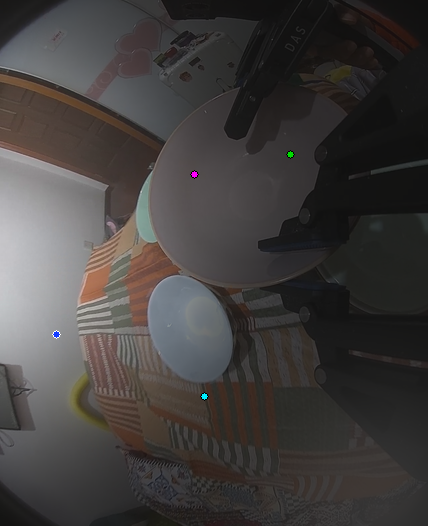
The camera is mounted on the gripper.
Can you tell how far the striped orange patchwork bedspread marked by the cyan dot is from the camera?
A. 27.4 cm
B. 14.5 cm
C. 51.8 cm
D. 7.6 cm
A

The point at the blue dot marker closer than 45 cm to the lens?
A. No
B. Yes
A

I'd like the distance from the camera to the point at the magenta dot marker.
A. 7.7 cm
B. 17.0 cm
B

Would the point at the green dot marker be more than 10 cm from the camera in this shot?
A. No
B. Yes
B

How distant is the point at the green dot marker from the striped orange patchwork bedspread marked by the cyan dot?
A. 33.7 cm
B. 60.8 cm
A

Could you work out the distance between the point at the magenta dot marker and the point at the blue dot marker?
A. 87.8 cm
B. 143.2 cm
B

